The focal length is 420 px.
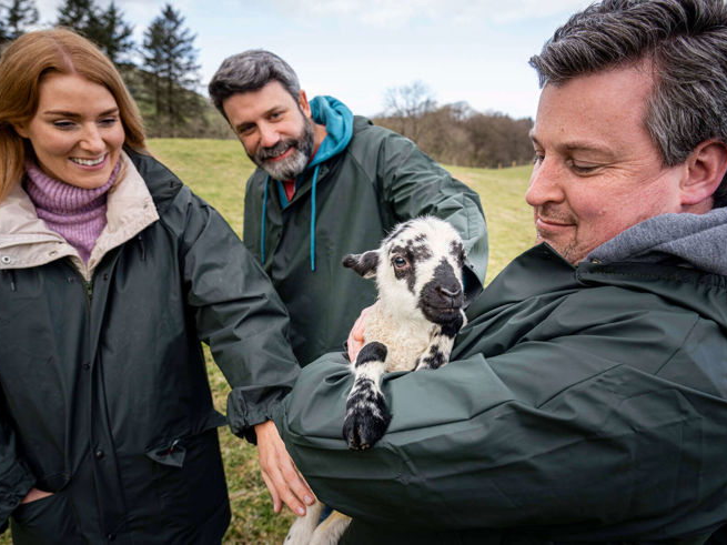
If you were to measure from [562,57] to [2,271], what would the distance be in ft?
9.44

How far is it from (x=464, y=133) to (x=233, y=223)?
5377cm

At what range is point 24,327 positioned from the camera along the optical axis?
7.66 feet

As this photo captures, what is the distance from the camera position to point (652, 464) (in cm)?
116

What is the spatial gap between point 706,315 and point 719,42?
0.94 meters

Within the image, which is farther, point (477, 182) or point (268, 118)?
point (477, 182)

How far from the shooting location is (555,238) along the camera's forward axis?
5.73ft

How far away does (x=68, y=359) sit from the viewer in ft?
7.71

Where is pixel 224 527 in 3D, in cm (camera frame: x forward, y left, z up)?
(296, 96, -177)

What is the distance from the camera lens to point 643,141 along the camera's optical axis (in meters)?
1.43

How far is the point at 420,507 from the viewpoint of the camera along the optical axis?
1.32m

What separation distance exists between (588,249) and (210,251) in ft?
6.67

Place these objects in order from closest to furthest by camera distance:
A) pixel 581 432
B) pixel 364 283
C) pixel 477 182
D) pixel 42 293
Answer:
pixel 581 432, pixel 42 293, pixel 364 283, pixel 477 182

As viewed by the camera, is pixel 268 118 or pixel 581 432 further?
pixel 268 118

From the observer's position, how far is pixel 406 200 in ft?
11.0

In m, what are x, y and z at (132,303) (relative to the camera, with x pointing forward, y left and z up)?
(2.45, 1.31, -0.18)

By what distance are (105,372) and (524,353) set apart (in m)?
2.24

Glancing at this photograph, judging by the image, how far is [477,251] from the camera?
2626 millimetres

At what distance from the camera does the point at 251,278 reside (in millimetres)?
2601

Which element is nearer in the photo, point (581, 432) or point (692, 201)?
point (581, 432)

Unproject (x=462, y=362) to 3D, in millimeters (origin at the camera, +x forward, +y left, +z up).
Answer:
(1476, -347, -315)

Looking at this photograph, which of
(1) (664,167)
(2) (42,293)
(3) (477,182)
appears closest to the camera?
(1) (664,167)

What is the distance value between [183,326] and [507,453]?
2037mm
